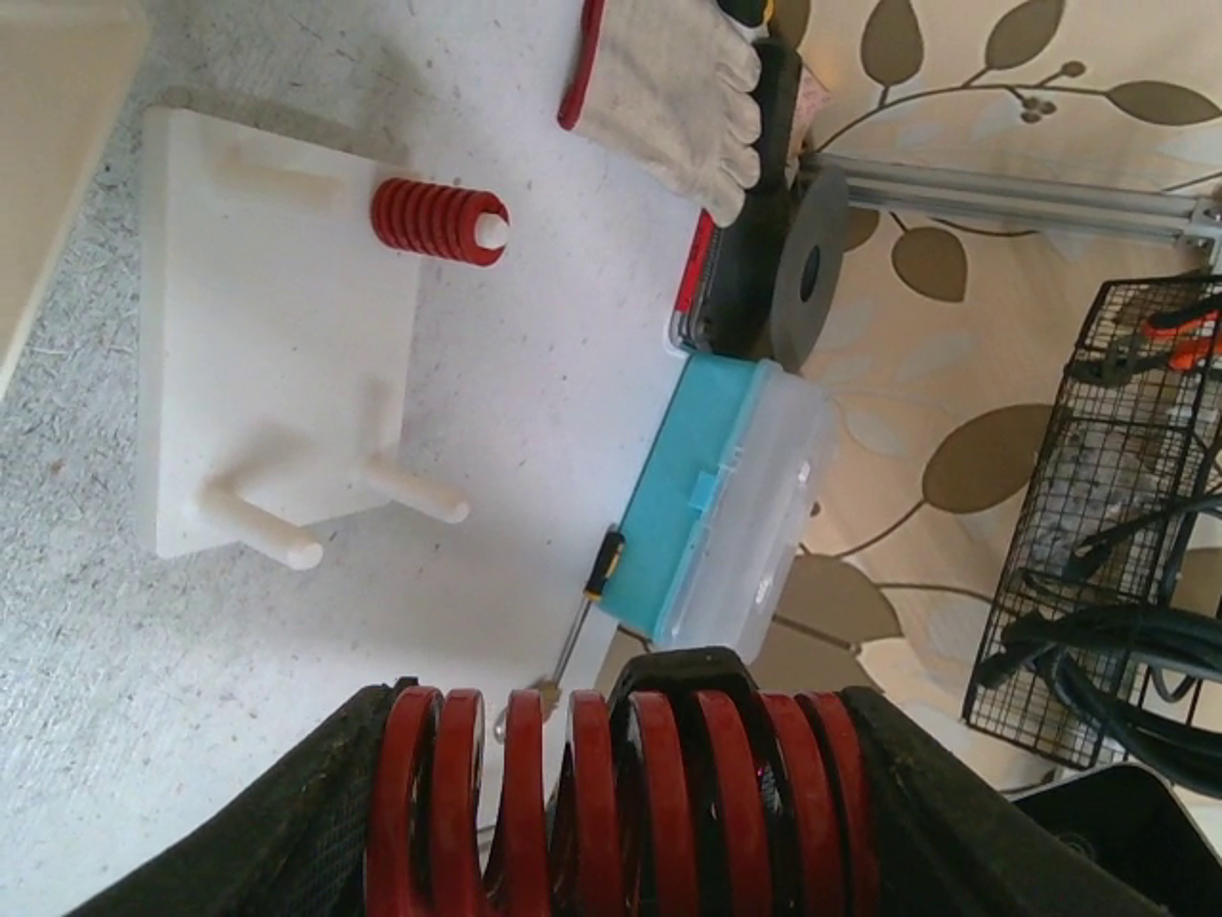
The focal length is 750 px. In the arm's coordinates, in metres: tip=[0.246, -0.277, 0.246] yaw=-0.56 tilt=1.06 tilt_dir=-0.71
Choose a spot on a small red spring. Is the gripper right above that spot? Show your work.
Small red spring: pixel (422, 218)
Where the gripper would land: left of the image
Gap right in the image: about 0.174 m
Gap up in the image: about 0.001 m
Image right, in the arm's axes = (cos(yaw), sin(yaw)) = (cos(-0.56), sin(-0.56)) = (0.847, -0.531)
Image up, in the arm's axes = (-sin(yaw), cos(yaw)) = (0.531, 0.847)
Move = gap right * image right + gap up * image up = 0.174 * (0.847, -0.531) + 0.001 * (0.531, 0.847) = (0.148, -0.092) m
New position = tip + move = (0.246, -0.277) + (0.148, -0.092) = (0.394, -0.369) m
Distance to move = sqrt(0.148^2 + (-0.092)^2) = 0.174 m
Lined up (within 0.02 m)? 0.174 >= 0.02, so no
